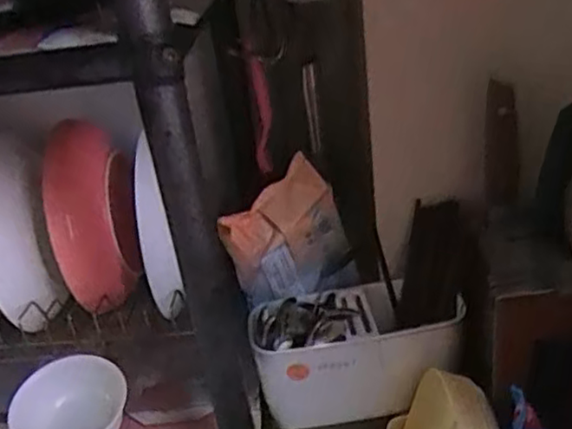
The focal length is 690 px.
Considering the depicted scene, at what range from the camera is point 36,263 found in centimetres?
70.6

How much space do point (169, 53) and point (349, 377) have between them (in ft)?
1.131

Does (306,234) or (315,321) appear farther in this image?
(306,234)

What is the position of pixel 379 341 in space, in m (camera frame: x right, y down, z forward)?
(0.085, 0.115, 0.612)

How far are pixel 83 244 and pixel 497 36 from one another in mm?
686

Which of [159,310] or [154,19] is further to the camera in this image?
[159,310]

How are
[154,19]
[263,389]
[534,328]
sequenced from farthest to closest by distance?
[263,389] > [534,328] > [154,19]

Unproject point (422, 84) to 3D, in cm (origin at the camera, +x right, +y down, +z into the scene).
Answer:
(22.8, -21.2, 116.9)

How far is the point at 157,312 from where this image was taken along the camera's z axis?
2.285 ft

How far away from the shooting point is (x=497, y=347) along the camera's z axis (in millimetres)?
584

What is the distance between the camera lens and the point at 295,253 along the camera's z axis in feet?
2.193

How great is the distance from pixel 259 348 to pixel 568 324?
0.270 meters

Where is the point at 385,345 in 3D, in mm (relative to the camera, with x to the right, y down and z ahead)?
(91, 120, 613)

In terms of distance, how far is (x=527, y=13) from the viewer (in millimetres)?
1019

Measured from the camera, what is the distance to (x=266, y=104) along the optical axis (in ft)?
2.506

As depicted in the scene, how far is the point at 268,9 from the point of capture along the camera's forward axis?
69.7cm

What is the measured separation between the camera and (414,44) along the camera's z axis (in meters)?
1.119

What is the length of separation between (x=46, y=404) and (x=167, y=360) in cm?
13.4

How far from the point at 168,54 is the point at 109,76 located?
0.126 feet

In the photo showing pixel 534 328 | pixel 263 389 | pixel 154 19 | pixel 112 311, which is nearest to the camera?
pixel 154 19

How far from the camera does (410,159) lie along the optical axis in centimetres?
130.2

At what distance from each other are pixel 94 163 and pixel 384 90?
0.702 metres

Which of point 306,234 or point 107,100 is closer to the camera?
point 306,234
